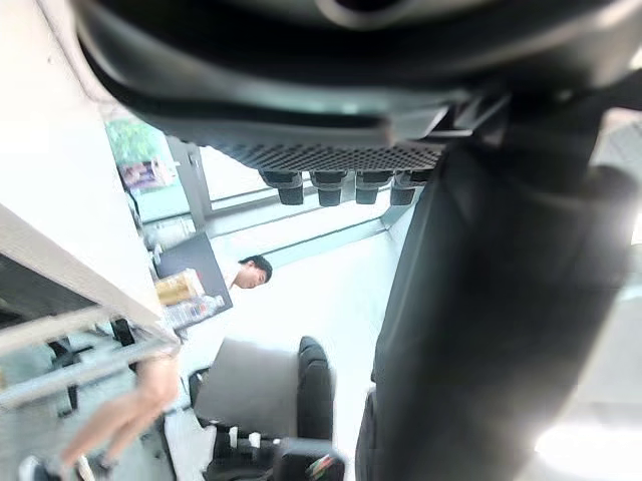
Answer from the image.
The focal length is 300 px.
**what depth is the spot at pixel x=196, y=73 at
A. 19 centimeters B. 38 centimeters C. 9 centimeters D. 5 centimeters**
D

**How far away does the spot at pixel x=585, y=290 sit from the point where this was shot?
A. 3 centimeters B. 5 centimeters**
B

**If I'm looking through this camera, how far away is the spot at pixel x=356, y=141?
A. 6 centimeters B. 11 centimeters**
A

